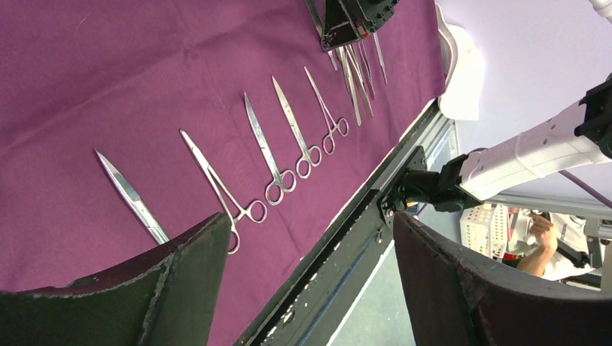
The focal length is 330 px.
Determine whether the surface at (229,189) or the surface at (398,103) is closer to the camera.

the surface at (229,189)

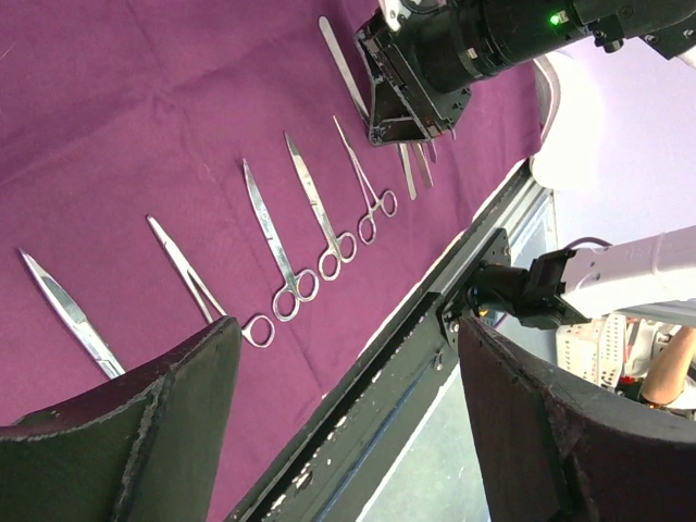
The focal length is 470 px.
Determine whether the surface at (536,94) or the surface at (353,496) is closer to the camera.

the surface at (353,496)

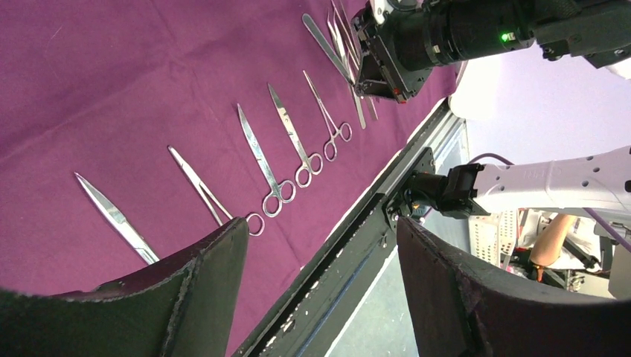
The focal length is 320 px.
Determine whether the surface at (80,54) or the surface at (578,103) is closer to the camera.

the surface at (80,54)

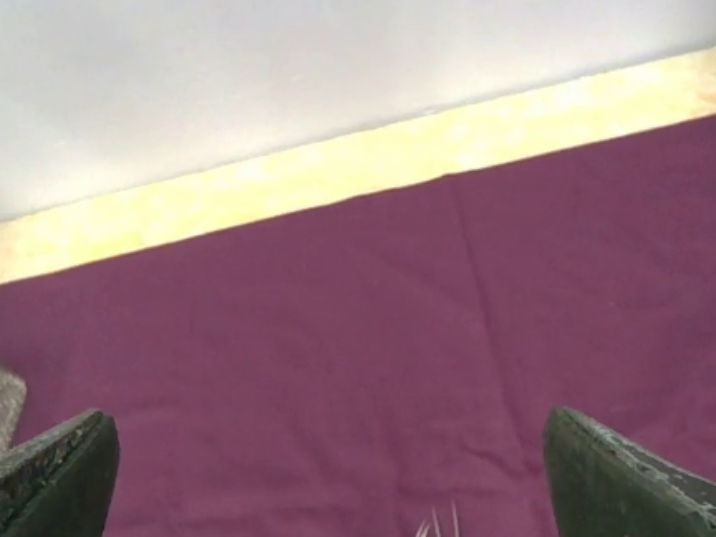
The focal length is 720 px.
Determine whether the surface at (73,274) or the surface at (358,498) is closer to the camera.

the surface at (358,498)

